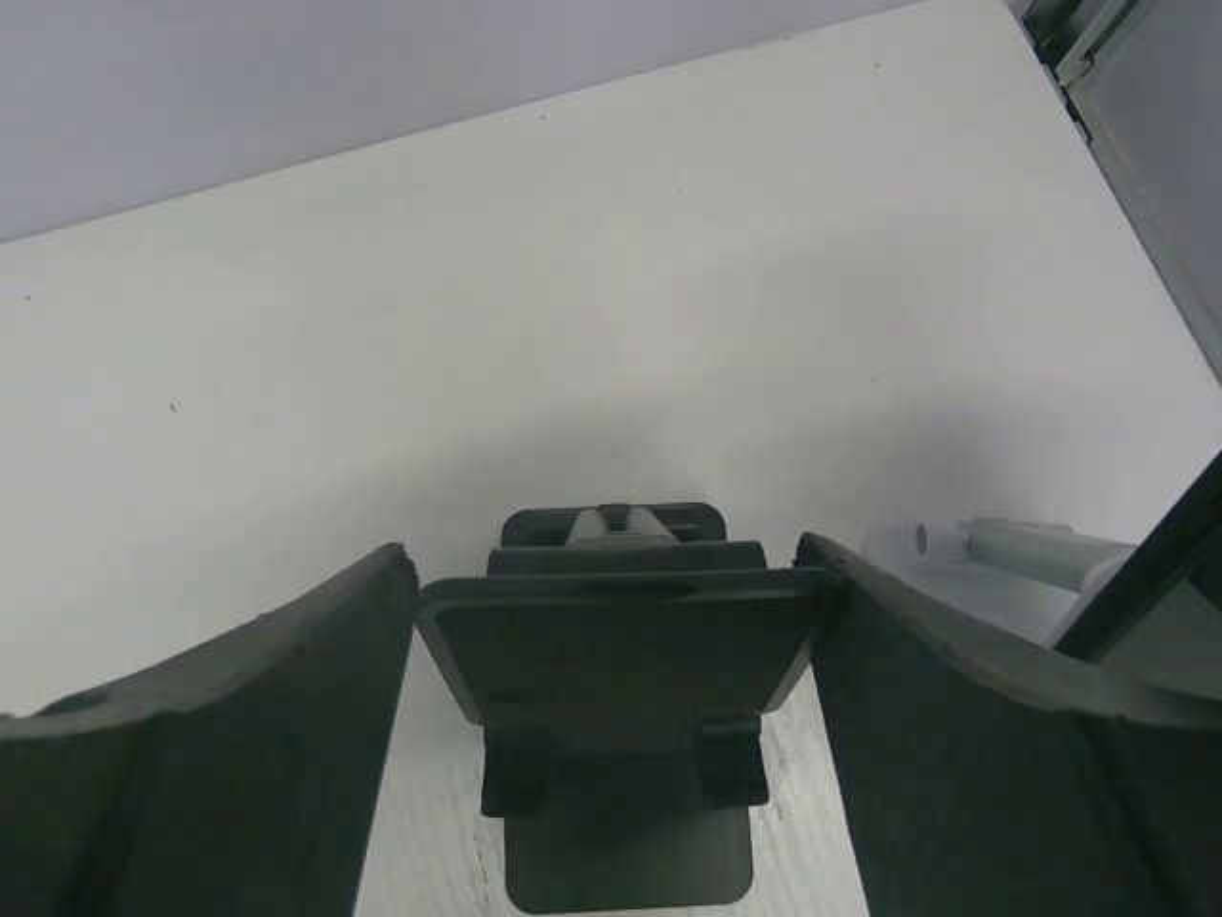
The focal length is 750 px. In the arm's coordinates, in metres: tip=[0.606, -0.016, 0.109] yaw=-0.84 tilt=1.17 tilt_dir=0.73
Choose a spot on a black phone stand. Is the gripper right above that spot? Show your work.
Black phone stand: at (621, 660)
Going straight down, the gripper lands at: (606, 556)
Offset right in the picture ≈ 0.003 m
Offset up in the picture ≈ -0.021 m
Picture right, in the arm's axes = (cos(yaw), sin(yaw)) = (cos(-0.84), sin(-0.84)) = (0.667, -0.745)
Picture up, in the arm's axes = (-sin(yaw), cos(yaw)) = (0.745, 0.667)
Move = offset right × picture right + offset up × picture up = 0.003 × (0.667, -0.745) + (-0.021) × (0.745, 0.667) = (-0.014, -0.016) m
New position = tip + move = (0.606, -0.016) + (-0.014, -0.016) = (0.592, -0.032) m
Distance to move = √((-0.014)² + (-0.016)²) = 0.021 m
Lined up (within 0.02 m)? 0.021 ≥ 0.02, so no
